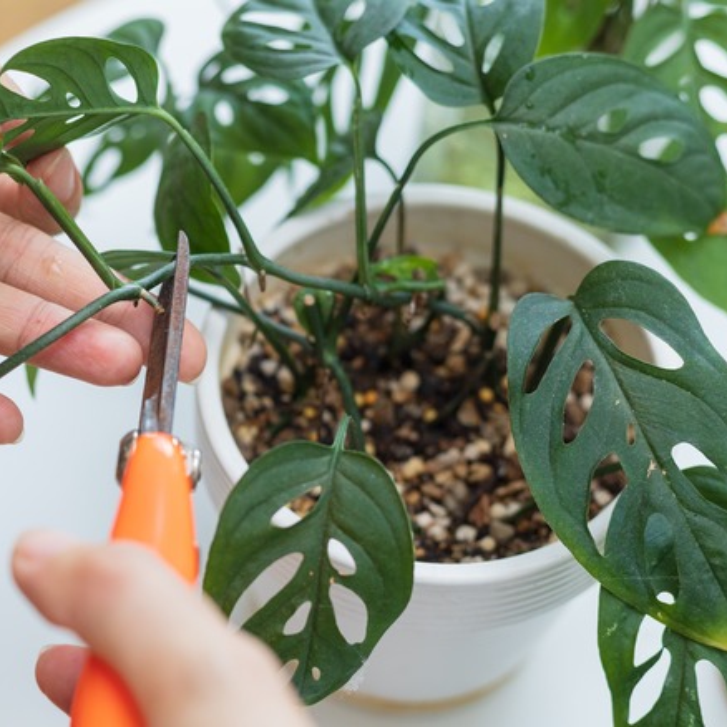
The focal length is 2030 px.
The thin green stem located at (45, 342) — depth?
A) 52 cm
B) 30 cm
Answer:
A
